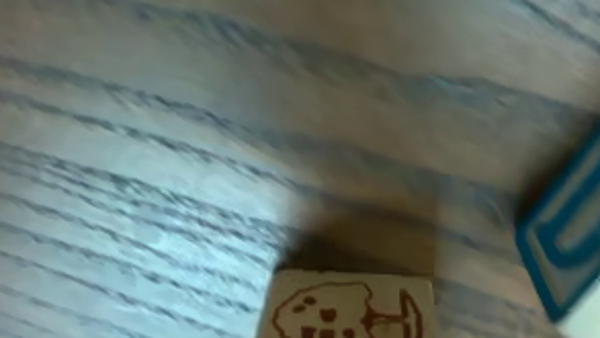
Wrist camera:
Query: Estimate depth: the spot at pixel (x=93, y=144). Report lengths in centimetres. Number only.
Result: 12.0
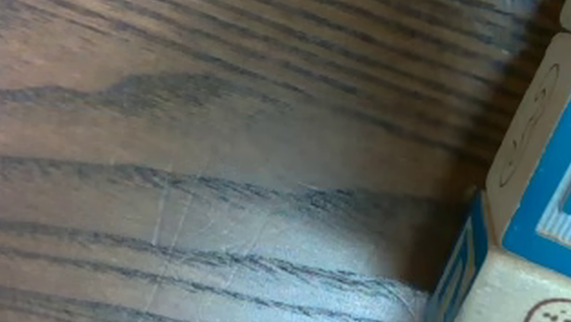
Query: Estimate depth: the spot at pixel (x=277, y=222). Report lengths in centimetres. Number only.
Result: 11.8
